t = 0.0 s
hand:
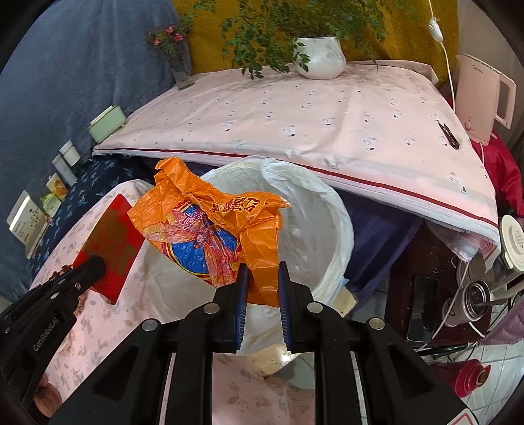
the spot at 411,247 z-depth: 0.43 m.
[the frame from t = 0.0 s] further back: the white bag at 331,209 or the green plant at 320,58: The green plant.
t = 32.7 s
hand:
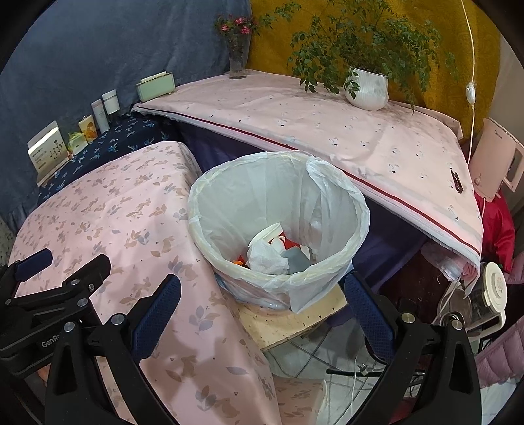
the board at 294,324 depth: 0.40 m.
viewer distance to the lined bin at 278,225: 0.46 m.
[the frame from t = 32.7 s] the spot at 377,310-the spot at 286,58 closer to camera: The spot at 377,310.
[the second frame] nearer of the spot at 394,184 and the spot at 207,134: The spot at 394,184.
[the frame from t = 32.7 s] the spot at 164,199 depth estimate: 0.31 m.
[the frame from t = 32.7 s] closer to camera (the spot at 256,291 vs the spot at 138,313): The spot at 138,313.
